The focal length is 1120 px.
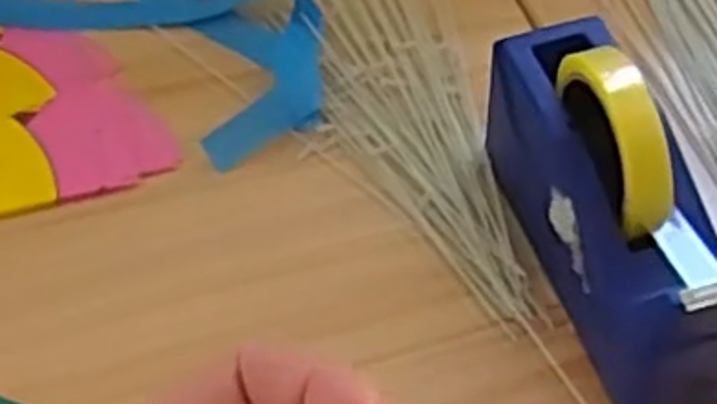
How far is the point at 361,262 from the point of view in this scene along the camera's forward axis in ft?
2.081

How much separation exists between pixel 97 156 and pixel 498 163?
0.795 feet

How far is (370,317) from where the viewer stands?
61.6cm

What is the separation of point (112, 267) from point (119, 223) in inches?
1.14

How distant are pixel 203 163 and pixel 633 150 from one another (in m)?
0.274

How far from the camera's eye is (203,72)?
731 millimetres

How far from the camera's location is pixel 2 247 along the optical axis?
2.143 ft

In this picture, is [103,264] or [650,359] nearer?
[650,359]

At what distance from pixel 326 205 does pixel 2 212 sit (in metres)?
0.189

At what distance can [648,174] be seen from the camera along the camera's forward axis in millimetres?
522

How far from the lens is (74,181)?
0.680m

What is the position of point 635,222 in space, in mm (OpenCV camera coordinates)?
(132, 10, 529)

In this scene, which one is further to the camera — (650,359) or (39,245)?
(39,245)

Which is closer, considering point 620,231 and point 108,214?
point 620,231

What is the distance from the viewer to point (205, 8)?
76.4 cm

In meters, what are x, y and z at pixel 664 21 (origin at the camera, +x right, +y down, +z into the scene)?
(0.203, -0.120, 0.731)

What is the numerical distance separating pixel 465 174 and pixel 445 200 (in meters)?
0.021

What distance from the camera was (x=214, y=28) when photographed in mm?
754

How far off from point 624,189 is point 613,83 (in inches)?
2.04

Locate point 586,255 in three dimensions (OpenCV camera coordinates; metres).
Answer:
(0.113, 0.026, 0.551)

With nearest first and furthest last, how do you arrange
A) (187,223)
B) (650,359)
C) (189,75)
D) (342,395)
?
1. (342,395)
2. (650,359)
3. (187,223)
4. (189,75)

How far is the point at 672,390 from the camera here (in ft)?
1.742

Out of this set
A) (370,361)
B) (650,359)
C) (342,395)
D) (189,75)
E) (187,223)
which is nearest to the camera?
(342,395)
